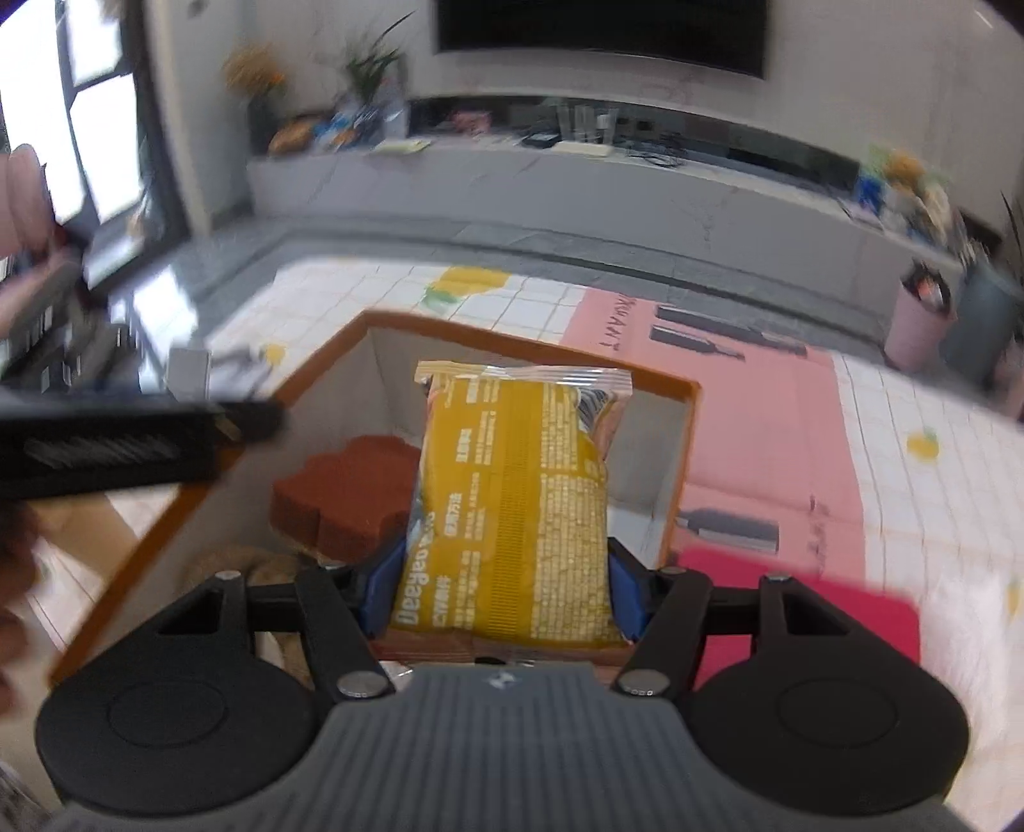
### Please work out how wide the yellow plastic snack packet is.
Looks like 5.0 cm.

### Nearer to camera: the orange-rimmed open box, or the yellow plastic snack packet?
The yellow plastic snack packet sits closer.

